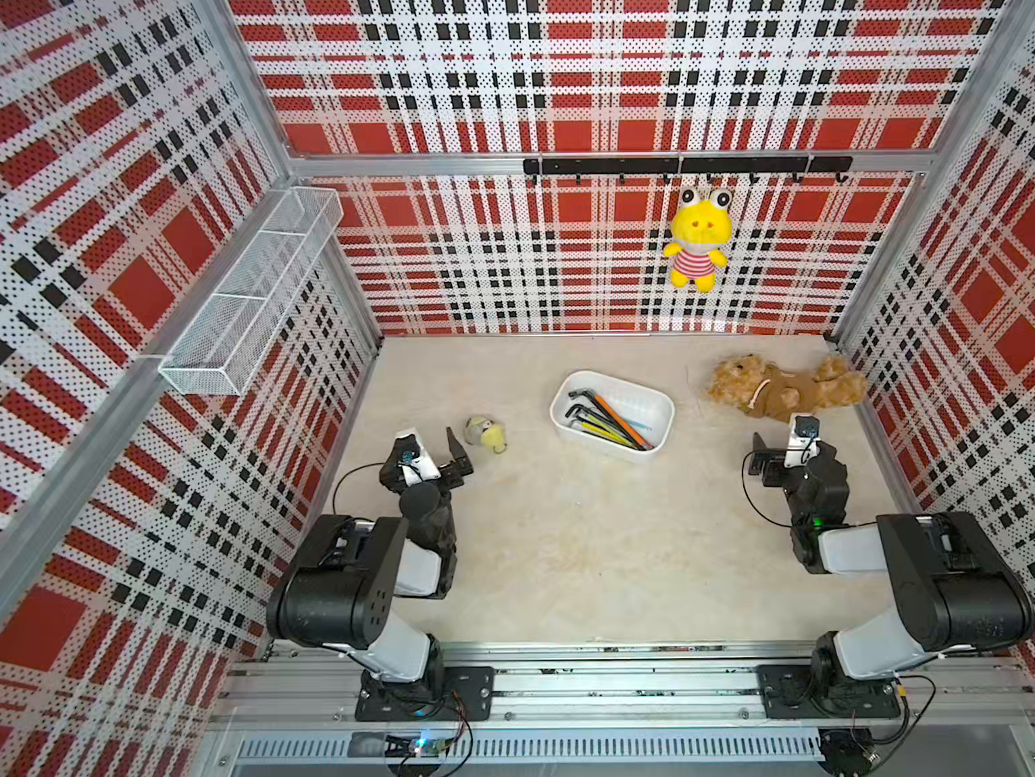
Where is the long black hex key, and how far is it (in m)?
(609, 425), 1.057 m
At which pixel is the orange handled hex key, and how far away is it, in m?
(600, 400), 1.091 m
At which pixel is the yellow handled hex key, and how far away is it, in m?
(590, 427), 1.060 m
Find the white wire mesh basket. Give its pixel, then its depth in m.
(219, 351), 0.699 m
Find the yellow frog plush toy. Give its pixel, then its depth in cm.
(701, 222), 93.1 cm
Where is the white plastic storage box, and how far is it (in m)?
(619, 417), 1.066 m
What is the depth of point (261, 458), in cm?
86.3
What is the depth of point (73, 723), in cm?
54.6
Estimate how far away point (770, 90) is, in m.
0.838
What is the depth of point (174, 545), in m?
0.677
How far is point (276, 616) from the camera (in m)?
0.451
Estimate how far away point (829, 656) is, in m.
0.669
